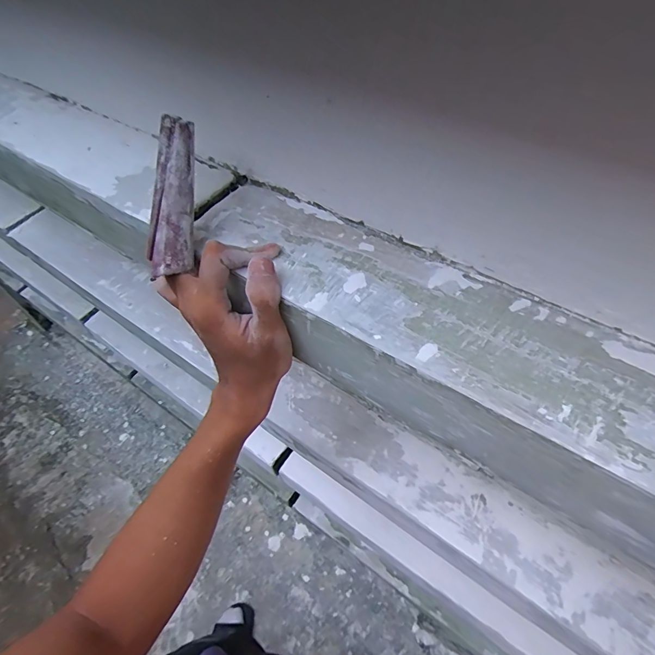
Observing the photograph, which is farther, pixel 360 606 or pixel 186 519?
pixel 360 606

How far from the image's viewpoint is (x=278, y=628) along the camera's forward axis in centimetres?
125.8

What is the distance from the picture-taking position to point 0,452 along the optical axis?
158.7cm

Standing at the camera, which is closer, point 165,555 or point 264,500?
point 165,555

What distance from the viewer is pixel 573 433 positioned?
0.205 m

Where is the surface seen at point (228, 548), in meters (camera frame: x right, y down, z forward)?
(-0.335, 0.747, 1.379)

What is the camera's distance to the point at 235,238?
30.4 cm

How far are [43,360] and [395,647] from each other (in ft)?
5.848

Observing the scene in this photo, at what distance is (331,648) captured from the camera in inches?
48.43

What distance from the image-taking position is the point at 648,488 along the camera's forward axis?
0.617 feet

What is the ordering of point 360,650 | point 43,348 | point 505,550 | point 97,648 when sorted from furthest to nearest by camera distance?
point 43,348 > point 360,650 > point 505,550 > point 97,648

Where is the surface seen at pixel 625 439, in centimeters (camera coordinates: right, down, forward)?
(14.7, 5.5, 20.2)

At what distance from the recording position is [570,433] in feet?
0.674

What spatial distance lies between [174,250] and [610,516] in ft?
0.996

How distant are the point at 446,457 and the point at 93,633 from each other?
370mm

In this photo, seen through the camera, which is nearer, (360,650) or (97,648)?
(97,648)

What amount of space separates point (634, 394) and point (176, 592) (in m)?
0.369

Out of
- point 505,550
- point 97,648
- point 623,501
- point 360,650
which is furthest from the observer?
point 360,650

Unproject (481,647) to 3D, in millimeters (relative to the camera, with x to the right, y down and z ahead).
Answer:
(309, 641, 817)

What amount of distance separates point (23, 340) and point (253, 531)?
1.364 m

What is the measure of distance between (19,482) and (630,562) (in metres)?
1.857

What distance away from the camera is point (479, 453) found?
25.8 centimetres

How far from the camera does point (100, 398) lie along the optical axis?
1.710 metres
